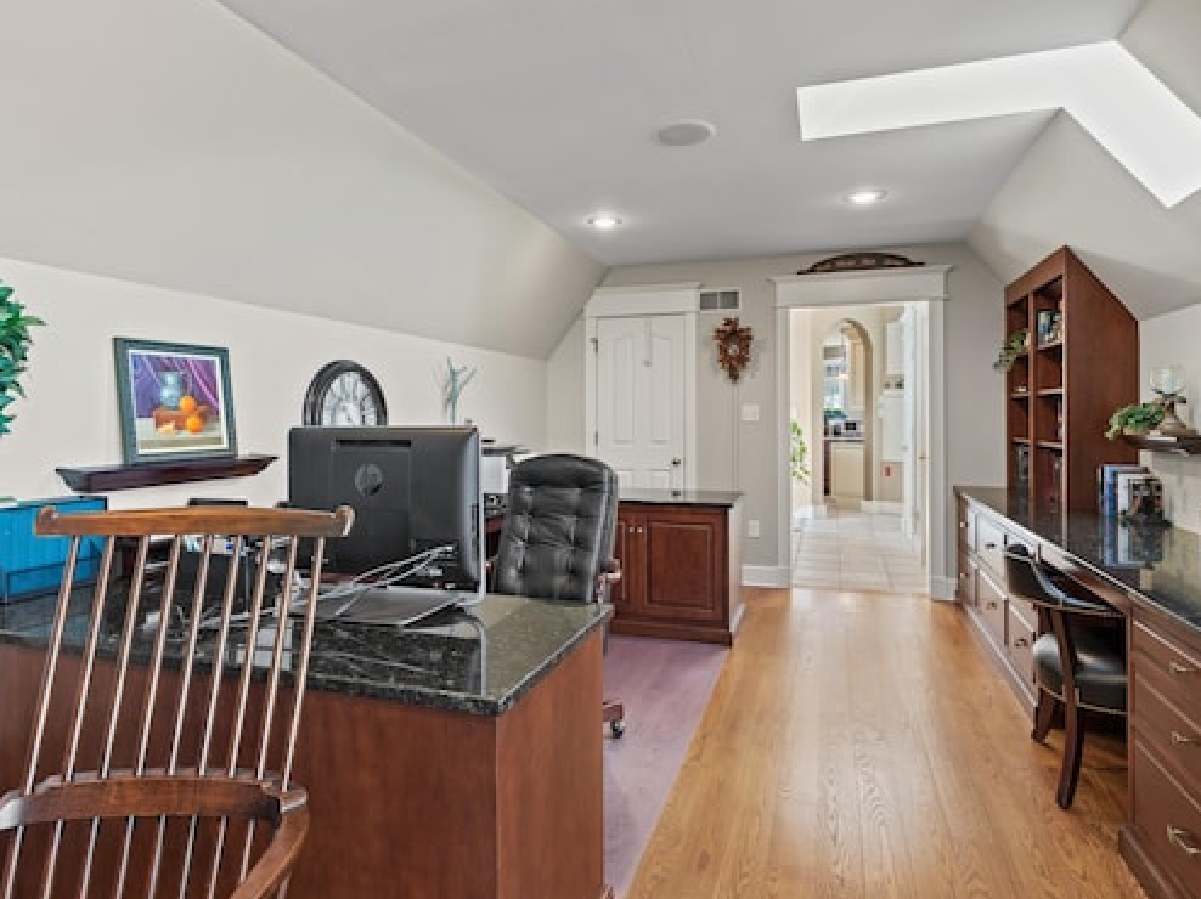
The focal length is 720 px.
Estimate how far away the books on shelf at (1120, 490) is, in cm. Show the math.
Edge pixels: (1121, 464), (1121, 515)
Real size ≈ 24.8 cm
Size in the image = 515 − 464 = 51 px
Distance from the camera = focal length × real size / size in the image = 720 × 24.8 / 51 = 350.1 cm
